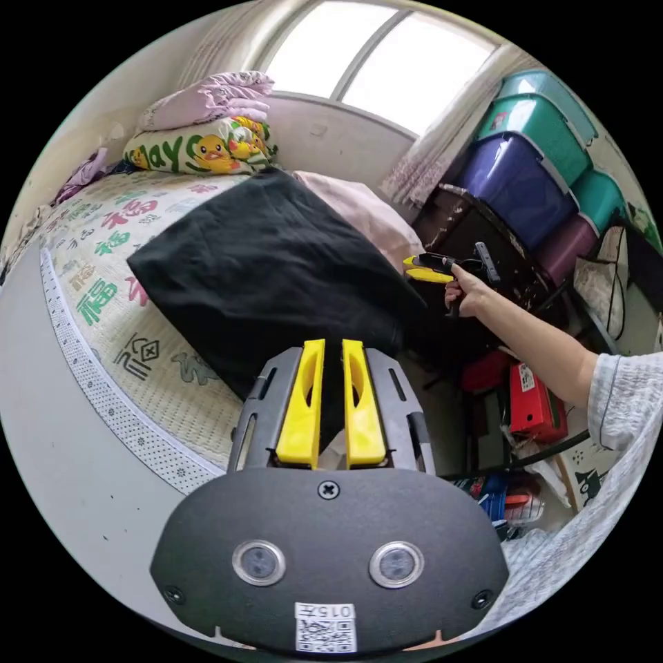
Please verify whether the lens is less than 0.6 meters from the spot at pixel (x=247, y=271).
Yes.
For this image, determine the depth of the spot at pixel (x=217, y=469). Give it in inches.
6.3 inches.
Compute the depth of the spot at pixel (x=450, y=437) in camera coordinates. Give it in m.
1.002 meters.
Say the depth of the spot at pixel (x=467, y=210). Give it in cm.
50.0 centimeters.
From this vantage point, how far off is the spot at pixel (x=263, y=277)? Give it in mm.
242 millimeters.
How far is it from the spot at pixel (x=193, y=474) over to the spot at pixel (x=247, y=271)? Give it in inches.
10.2 inches.
